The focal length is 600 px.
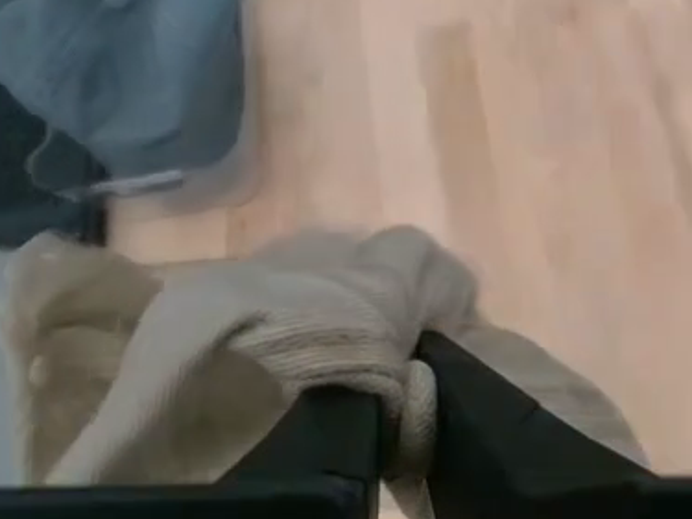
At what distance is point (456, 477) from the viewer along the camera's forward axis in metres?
0.075

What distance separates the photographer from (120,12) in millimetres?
416

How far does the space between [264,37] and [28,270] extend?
34.4 centimetres

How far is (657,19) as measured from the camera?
1.671 ft

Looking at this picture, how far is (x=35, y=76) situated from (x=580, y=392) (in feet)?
1.346

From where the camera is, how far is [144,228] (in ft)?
1.745

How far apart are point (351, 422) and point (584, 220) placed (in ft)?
1.478

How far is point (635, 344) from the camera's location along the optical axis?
1.475ft

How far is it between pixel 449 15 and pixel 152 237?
334mm

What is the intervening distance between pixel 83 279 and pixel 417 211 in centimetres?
27.3

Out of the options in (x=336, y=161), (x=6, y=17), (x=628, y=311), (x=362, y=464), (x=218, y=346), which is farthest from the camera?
(x=336, y=161)

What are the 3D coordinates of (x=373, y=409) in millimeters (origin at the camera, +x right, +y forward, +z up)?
(3, 76, -19)

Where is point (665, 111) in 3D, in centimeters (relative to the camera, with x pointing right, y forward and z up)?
(26.0, 48.9, 12.1)

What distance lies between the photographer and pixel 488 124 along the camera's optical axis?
509mm

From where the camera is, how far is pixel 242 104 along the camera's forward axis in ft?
1.451

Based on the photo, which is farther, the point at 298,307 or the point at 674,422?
the point at 674,422

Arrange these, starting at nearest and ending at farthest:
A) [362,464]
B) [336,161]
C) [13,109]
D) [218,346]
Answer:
[362,464], [218,346], [336,161], [13,109]

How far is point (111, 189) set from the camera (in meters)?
0.443

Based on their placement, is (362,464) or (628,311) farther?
(628,311)

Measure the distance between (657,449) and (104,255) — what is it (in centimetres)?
39.5

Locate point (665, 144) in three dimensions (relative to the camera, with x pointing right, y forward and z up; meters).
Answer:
(0.256, 0.483, 0.092)

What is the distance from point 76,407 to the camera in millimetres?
309

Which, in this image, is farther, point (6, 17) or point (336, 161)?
point (336, 161)
